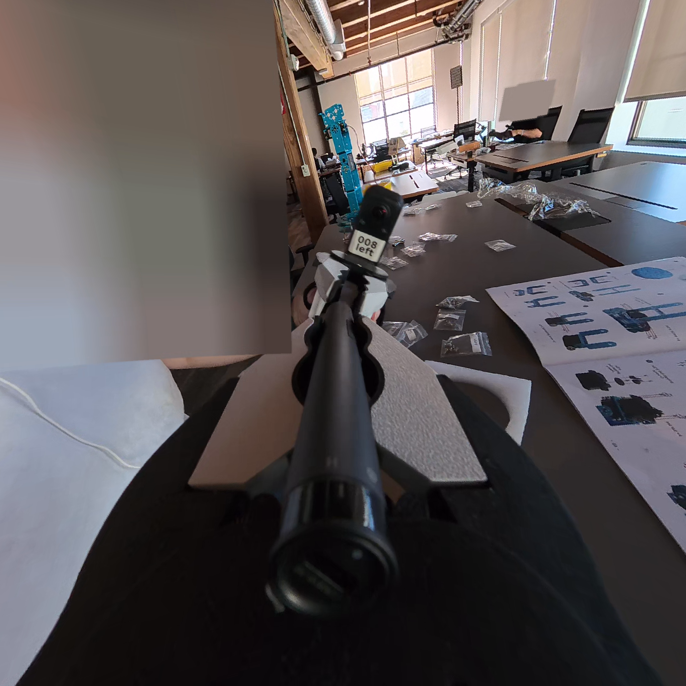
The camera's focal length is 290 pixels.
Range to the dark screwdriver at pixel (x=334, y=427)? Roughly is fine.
54 mm.
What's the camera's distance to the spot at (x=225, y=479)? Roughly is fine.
64 mm.
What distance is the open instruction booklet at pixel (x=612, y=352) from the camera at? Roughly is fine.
325 mm.
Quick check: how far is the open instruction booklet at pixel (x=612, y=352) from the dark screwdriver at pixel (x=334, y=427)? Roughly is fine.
408 mm.
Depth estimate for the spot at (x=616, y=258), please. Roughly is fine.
484 mm.
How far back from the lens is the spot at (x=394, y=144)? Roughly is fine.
4679 mm.
